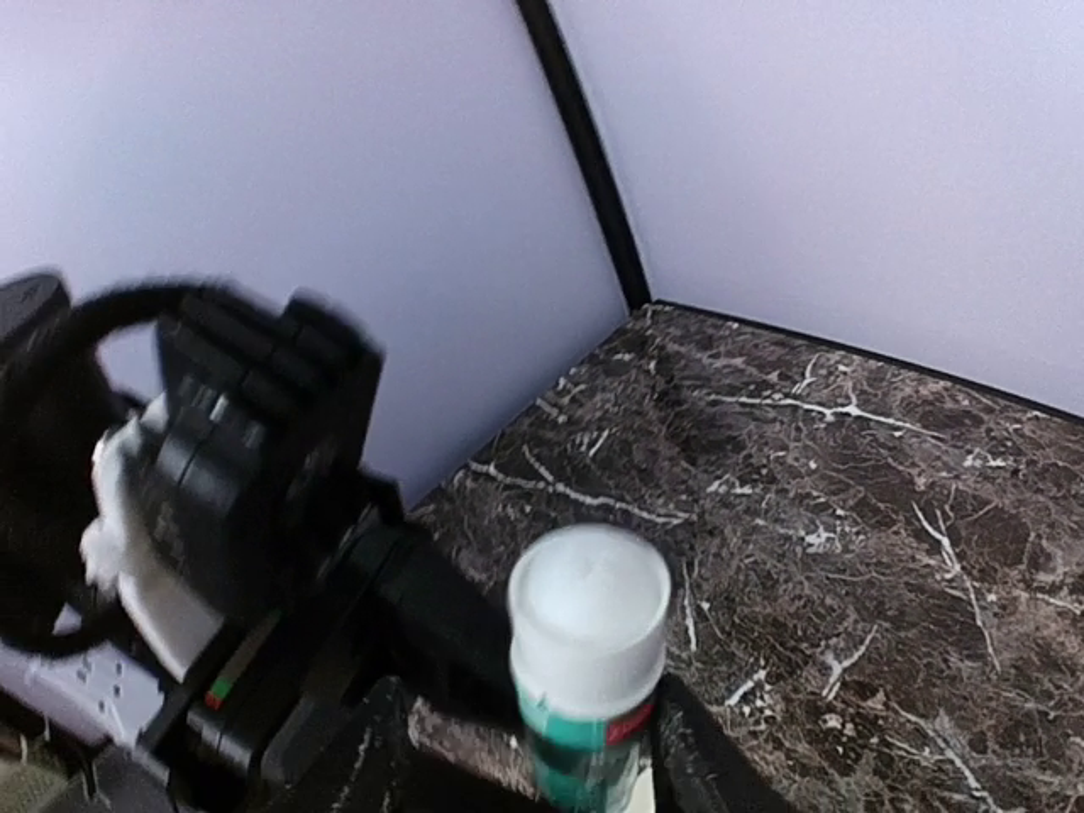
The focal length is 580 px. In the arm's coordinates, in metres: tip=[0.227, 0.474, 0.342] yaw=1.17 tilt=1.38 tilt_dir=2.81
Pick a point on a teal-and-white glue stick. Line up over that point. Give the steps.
Teal-and-white glue stick: pixel (588, 588)
Going straight down, the gripper lands: below the image
Offset right in the image ≈ 0.019 m
Offset up in the image ≈ 0.001 m
Image right, in the arm's axes = (cos(yaw), sin(yaw)) = (cos(1.17), sin(1.17)) = (0.390, 0.921)
Image up, in the arm's axes = (-sin(yaw), cos(yaw)) = (-0.921, 0.390)
Move = offset right · image right + offset up · image up = 0.019 · (0.390, 0.921) + 0.001 · (-0.921, 0.390) = (0.006, 0.018) m
Target = tip + move = (0.227, 0.474) + (0.006, 0.018) = (0.233, 0.492) m
Distance to move = √(0.006² + 0.018²) = 0.019 m
Lined up already (within 0.02 m)? 0.019 < 0.02, so yes
